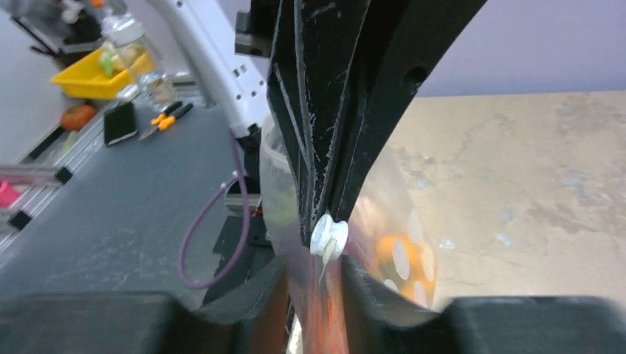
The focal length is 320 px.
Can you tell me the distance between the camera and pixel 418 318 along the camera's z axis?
4.1cm

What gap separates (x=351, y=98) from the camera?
0.355ft

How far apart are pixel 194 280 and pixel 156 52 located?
0.553 meters

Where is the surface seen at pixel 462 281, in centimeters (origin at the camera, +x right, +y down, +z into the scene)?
(17.0, 11.9, 37.6)

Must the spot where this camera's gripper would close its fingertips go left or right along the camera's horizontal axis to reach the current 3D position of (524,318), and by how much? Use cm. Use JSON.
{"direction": "right", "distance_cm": 2.3}

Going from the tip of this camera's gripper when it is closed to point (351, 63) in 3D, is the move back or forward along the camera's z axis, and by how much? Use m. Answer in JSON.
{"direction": "back", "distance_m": 0.047}

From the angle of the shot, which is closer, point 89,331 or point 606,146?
point 89,331

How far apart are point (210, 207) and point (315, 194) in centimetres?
43.1

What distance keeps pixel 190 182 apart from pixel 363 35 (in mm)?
527

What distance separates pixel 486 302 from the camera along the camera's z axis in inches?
1.29

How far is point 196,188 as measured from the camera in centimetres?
55.3

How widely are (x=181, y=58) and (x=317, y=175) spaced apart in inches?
30.64

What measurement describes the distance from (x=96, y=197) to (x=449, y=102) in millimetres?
683

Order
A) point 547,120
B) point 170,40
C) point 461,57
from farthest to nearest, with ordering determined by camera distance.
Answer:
point 170,40 > point 461,57 > point 547,120

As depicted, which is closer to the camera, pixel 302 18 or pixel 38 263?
pixel 302 18

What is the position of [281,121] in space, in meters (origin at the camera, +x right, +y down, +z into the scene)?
(-0.017, -0.027, 0.146)

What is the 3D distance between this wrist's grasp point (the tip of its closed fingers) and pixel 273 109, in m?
0.073

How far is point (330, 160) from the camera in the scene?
0.385ft

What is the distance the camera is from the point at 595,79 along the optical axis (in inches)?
22.27

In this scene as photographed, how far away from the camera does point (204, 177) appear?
0.570 meters

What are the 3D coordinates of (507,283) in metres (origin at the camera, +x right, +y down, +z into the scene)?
(0.217, 0.118, 0.365)

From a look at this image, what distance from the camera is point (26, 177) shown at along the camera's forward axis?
0.637 m

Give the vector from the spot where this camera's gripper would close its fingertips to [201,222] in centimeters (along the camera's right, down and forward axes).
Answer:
(-18.0, 2.9, 35.2)

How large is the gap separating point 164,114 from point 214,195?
1.011ft

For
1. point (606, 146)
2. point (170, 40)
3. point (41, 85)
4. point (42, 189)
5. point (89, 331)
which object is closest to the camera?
point (89, 331)

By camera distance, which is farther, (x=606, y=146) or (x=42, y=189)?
(x=42, y=189)

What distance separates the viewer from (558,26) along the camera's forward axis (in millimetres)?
521
